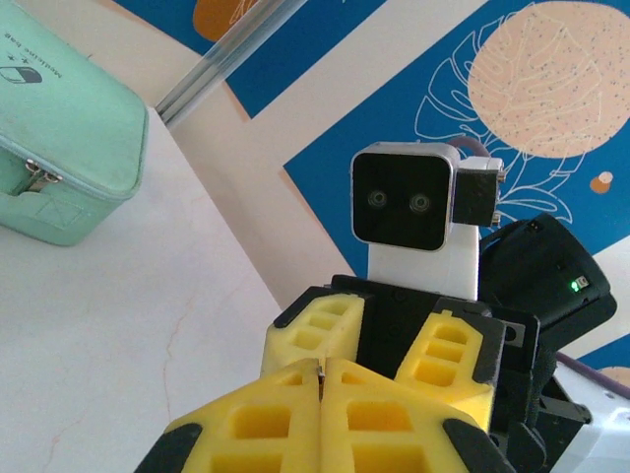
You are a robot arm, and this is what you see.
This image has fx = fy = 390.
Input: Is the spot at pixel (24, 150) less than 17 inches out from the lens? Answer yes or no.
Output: Yes
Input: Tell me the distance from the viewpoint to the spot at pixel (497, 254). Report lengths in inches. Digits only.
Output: 8.8
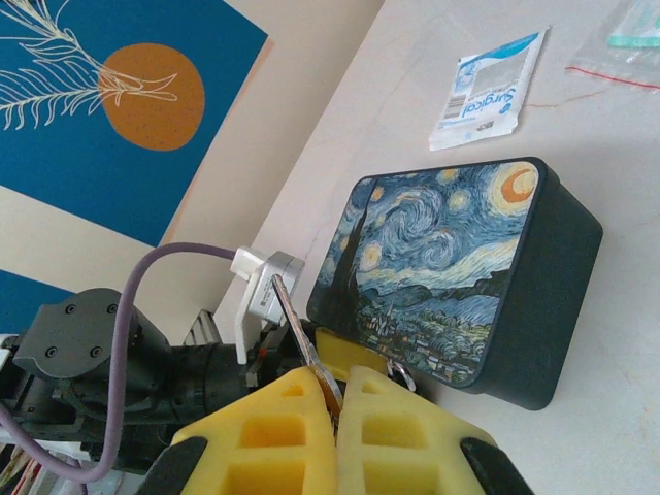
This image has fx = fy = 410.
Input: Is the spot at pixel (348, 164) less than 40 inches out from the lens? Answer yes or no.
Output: Yes
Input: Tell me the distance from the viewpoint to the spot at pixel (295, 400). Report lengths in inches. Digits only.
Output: 3.0
